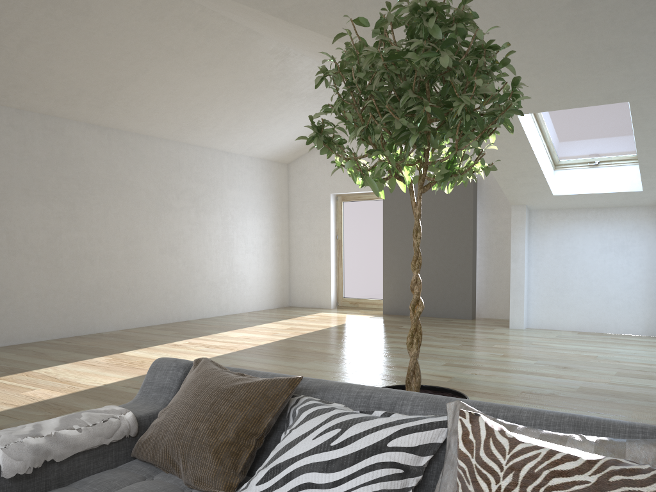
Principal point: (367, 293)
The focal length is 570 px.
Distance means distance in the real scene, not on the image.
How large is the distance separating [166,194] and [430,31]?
300 inches

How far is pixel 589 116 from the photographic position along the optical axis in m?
6.27

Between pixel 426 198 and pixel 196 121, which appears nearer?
pixel 196 121

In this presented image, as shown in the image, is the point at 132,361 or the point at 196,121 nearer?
the point at 132,361

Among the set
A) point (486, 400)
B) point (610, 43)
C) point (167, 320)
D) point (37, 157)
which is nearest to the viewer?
point (486, 400)

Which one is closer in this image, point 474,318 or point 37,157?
point 37,157

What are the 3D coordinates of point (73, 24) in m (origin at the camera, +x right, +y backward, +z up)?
(-2.92, -5.67, 2.68)

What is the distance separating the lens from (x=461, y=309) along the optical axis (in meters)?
9.09

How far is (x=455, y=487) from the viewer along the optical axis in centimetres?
136

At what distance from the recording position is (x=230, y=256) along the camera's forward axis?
9.77m

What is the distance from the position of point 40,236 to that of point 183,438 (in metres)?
6.34

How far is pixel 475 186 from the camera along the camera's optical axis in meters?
8.92

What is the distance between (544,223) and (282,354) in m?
4.11

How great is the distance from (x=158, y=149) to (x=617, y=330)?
6941mm

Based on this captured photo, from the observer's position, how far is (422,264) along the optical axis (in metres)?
9.39

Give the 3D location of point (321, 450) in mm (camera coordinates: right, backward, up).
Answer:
(-121, -1489, -411)

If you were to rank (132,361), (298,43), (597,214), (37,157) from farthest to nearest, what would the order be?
(597,214)
(37,157)
(298,43)
(132,361)

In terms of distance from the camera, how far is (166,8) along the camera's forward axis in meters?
5.86

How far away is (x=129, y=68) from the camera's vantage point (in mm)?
6625

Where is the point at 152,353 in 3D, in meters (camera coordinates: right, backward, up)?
(-2.32, -6.12, -0.65)

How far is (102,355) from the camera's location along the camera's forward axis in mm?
6051

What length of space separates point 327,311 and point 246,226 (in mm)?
2084

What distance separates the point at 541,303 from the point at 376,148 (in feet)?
21.0
